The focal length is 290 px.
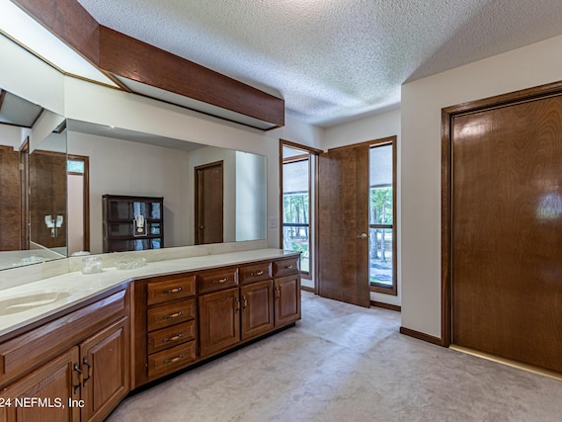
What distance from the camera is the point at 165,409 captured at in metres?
1.82

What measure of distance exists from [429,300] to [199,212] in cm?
237

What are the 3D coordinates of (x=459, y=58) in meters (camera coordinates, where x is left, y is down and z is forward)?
(-1.50, -1.28, 2.36)

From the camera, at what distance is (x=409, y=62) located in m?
2.43

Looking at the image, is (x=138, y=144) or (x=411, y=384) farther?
(x=138, y=144)

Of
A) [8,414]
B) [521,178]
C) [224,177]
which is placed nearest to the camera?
[8,414]

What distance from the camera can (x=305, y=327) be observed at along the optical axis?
308 cm

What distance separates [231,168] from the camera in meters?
3.09

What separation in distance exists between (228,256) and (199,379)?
41.6 inches

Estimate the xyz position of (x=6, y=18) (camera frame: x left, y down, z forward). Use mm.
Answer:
(1410, -992, 1537)

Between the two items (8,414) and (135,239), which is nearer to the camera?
(8,414)

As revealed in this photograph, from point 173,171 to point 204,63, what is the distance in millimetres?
982

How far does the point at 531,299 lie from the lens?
218cm

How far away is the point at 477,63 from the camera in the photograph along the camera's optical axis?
7.87 feet

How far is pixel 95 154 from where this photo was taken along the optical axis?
7.45 ft

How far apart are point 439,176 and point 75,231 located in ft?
9.95

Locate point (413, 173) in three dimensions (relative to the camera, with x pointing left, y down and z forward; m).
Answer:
(-1.31, -0.37, 2.80)

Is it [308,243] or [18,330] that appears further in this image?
[308,243]

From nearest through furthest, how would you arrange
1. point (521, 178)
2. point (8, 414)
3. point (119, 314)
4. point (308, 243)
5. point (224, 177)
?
1. point (8, 414)
2. point (119, 314)
3. point (521, 178)
4. point (224, 177)
5. point (308, 243)

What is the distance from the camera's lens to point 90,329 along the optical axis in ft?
5.05

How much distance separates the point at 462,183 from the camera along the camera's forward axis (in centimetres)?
254

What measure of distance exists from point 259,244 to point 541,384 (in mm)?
2676

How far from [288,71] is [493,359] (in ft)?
9.93
